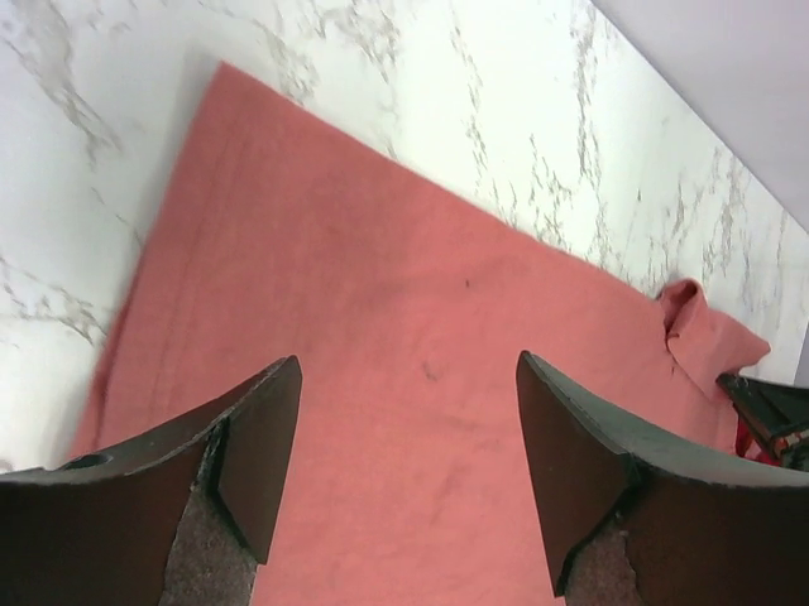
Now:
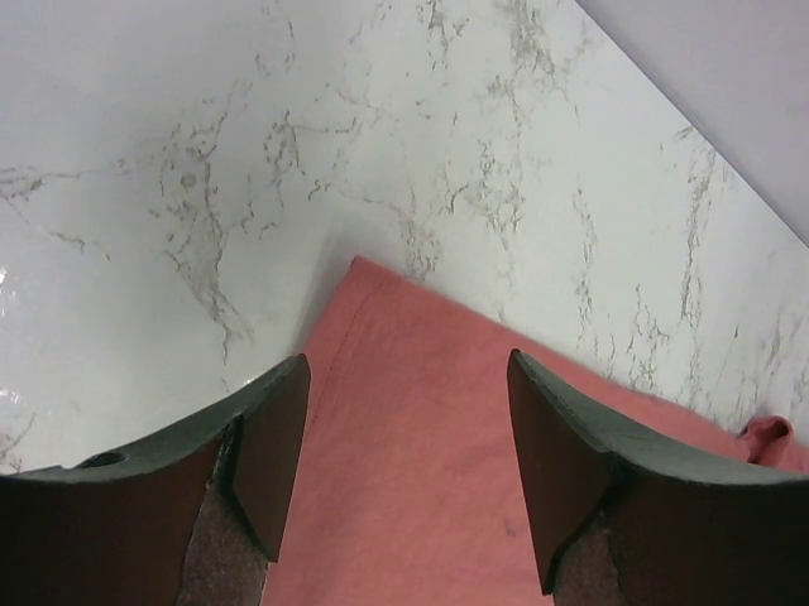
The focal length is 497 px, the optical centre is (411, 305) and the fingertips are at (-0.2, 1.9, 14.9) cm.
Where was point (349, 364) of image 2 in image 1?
[231, 181]
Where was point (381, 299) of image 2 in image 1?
[258, 118]
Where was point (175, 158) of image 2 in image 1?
out of view
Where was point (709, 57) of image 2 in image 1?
out of view
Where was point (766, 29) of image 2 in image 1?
out of view
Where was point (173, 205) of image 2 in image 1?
out of view
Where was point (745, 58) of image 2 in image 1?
out of view
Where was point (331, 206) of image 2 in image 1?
[190, 14]
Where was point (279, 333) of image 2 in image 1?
[149, 144]
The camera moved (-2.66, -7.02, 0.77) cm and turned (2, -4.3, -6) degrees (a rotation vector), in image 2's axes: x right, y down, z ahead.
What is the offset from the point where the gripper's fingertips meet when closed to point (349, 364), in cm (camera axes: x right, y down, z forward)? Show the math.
In image 1: (231, 181)
Lens distortion: small
Corrected for the turn = (231, 181) rotated by (-2, 4.3, 6) degrees = (286, 186)
Disparity in y = 186 - 364 = -178 px
Pixels from centre = 186 - 305 = -119 px
Depth = (focal length · move down - pixels from centre · move ahead) / disparity = (497 · (-7.02) - (-119) · 0.77) / (-178) = (-3488.94 - (-91.63)) / (-178) = -3397.31 / (-178) = 19.1 cm
Right of the camera = (x - centre x) · depth / focal length = (349 - 411) · 19.1 / 497 = -2.4 cm
Down from the camera = (y - centre y) · depth / focal length = (364 - 305) · 19.1 / 497 = 2.3 cm
From the fingertips = (right, down, depth) - fingertips = (-2.4, 2.3, 19.1) - (-0.2, 1.9, 14.9) = (-2.2, 0.4, 4.2) cm
Would the fingertips close on that exact spot? no
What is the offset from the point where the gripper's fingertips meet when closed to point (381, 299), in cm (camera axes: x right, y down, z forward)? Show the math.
In image 1: (258, 118)
Lens distortion: small
Corrected for the turn = (258, 118) rotated by (-2, 4.3, 6) degrees = (318, 128)
Disparity in y = 128 - 299 = -171 px
Pixels from centre = 128 - 305 = -177 px
Depth = (focal length · move down - pixels from centre · move ahead) / disparity = (497 · (-7.02) - (-177) · 0.77) / (-171) = (-3488.94 - (-136.29)) / (-171) = -3352.65 / (-171) = 19.6 cm
Right of the camera = (x - centre x) · depth / focal length = (381 - 411) · 19.6 / 497 = -1.2 cm
Down from the camera = (y - centre y) · depth / focal length = (299 - 305) · 19.6 / 497 = -0.2 cm
From the fingertips = (right, down, depth) - fingertips = (-1.2, -0.2, 19.6) - (-0.2, 1.9, 14.9) = (-1.0, -2.1, 4.7) cm
Would the fingertips close on that exact spot? no
